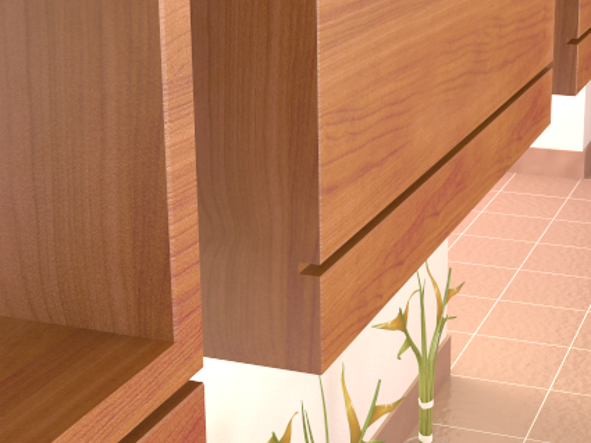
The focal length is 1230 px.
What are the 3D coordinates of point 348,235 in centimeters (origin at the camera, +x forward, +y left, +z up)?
(103, -4, -1)

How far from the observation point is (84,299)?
0.78m

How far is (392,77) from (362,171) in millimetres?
104

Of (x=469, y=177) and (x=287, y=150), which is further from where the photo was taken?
(x=469, y=177)

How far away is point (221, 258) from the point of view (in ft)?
3.33

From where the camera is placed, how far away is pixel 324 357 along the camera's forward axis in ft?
3.31

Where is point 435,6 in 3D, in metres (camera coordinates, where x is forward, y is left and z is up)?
(1.19, -0.14, 0.21)

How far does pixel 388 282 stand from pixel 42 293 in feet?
1.40

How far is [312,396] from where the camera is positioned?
6.71ft

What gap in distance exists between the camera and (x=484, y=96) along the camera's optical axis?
1.41 metres

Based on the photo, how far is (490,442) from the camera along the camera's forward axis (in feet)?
8.32

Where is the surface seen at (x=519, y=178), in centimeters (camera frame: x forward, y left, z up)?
(433, -79, 15)

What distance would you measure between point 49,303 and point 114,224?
77 mm

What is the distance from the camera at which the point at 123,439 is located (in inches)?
29.1

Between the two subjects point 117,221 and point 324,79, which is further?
point 324,79

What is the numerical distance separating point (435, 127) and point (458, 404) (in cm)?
156

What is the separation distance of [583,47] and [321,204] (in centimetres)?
115

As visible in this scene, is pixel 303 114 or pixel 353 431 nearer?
pixel 303 114

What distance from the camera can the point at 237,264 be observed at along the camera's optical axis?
3.31 ft

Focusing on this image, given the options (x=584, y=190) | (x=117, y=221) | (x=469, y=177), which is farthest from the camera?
(x=584, y=190)

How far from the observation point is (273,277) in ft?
3.28

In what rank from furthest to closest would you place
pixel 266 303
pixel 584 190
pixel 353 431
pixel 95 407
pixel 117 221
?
pixel 584 190
pixel 353 431
pixel 266 303
pixel 117 221
pixel 95 407

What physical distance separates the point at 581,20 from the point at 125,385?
1416 mm
